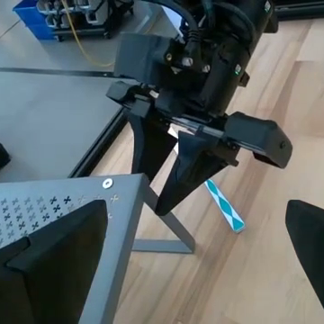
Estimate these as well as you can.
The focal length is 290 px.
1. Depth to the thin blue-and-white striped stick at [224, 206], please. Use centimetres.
35.4
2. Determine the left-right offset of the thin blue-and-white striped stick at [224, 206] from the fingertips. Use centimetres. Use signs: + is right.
+5.2
